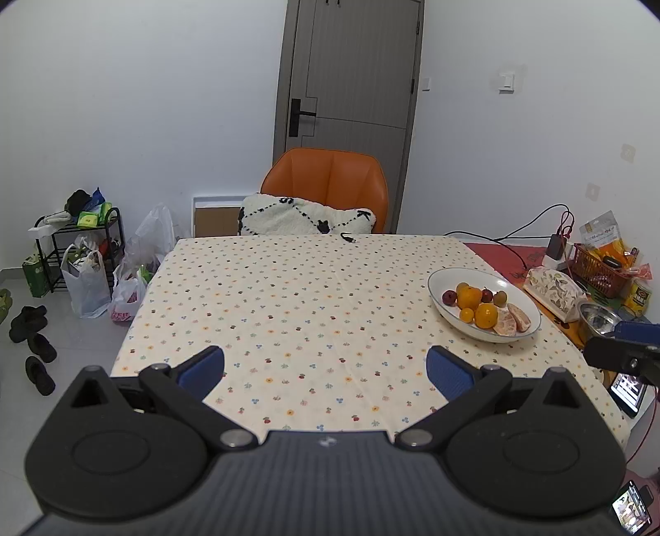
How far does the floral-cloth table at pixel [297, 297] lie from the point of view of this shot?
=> about 0.473m
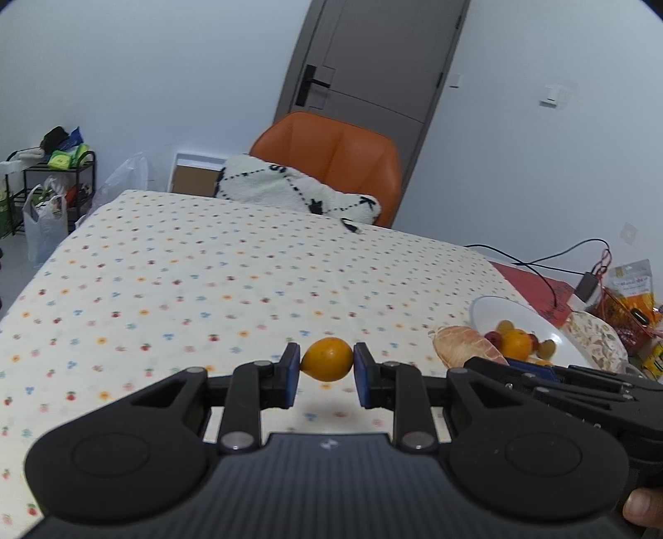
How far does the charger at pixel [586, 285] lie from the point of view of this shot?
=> about 0.537m
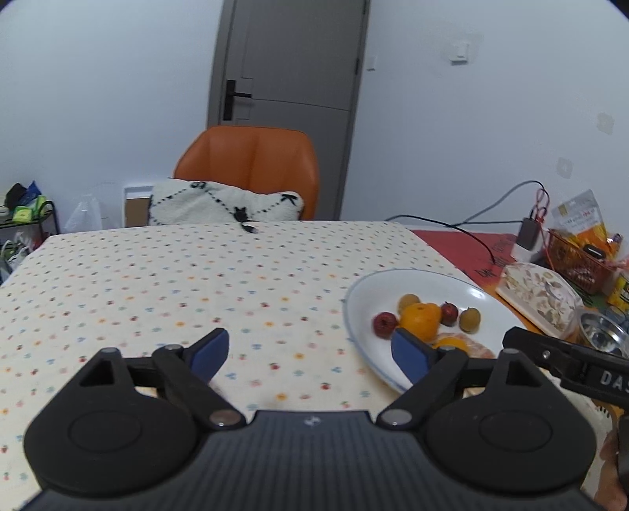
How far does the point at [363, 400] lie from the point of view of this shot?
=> about 0.207m
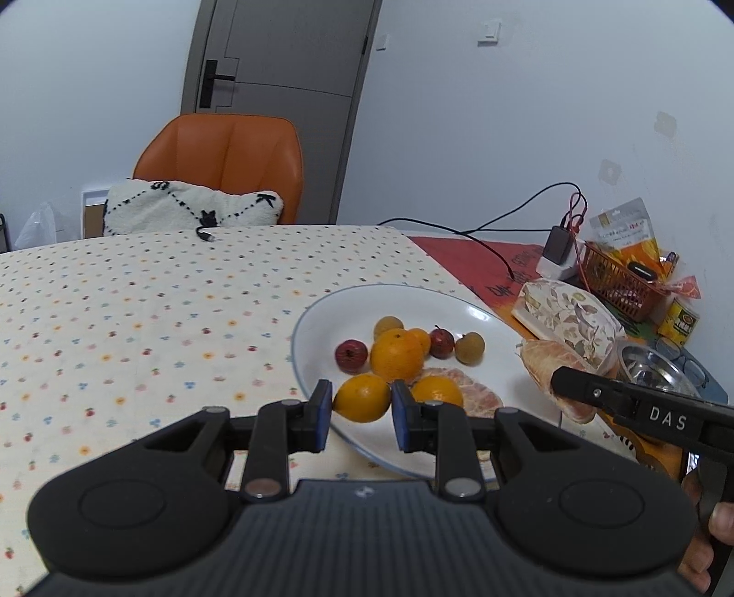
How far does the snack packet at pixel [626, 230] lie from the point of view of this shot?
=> about 0.549m
